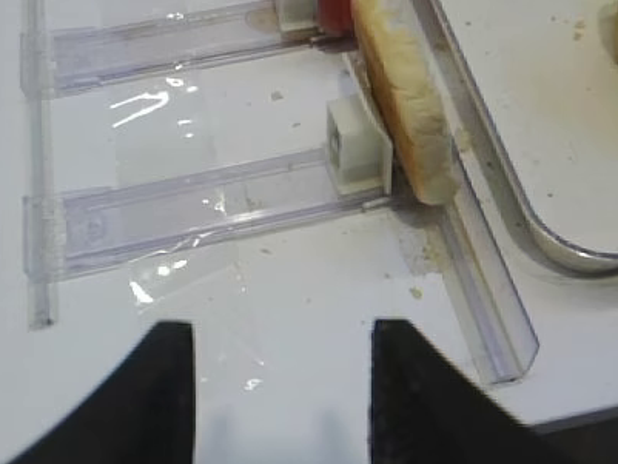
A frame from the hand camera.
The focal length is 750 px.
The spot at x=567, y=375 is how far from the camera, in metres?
0.286 m
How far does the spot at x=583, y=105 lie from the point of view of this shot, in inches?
13.6 in
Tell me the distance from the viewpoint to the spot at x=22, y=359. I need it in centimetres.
29.3 cm
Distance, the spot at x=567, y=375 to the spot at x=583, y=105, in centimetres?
12.9 cm
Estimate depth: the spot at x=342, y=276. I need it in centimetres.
30.9 cm
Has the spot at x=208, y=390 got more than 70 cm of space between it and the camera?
no
